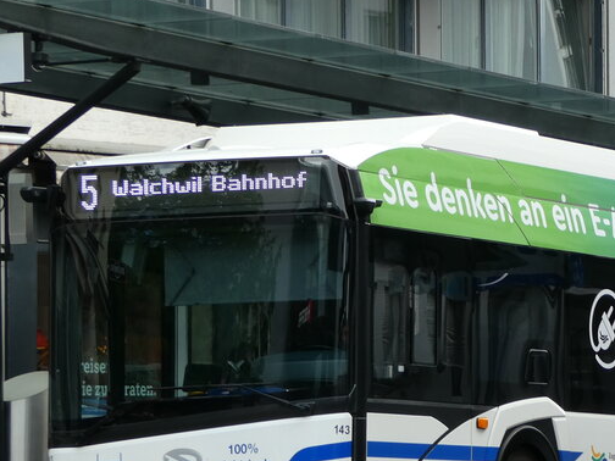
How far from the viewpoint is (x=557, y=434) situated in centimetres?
1810

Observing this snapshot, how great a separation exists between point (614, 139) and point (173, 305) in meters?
8.39

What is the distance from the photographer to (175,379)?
16674 mm

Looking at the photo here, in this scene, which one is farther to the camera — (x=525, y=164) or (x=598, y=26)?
(x=598, y=26)

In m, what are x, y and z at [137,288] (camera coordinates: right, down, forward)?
(-1.14, 0.39, 16.94)

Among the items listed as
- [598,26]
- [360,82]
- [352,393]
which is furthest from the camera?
[598,26]

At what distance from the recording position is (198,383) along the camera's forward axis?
54.4 ft

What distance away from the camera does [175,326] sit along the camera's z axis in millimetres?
16728

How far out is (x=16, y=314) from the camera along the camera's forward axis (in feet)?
66.9

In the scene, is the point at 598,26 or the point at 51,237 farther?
the point at 598,26

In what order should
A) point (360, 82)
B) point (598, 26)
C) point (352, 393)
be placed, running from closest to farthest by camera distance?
point (352, 393), point (360, 82), point (598, 26)

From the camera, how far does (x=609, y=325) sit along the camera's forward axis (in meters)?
18.9

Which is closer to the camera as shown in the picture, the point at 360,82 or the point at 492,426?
the point at 492,426

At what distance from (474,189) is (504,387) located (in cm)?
140

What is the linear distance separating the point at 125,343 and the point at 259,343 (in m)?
1.01

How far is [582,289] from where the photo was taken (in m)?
18.5

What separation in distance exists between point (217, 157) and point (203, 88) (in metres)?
4.92

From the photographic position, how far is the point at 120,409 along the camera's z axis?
1686cm

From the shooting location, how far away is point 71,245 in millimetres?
17267

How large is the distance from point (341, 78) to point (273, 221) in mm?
4336

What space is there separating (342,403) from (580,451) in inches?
114

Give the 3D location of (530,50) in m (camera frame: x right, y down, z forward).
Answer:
(2.79, -2.26, 31.47)

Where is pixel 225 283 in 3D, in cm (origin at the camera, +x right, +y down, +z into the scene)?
(-54, 35, 1656)
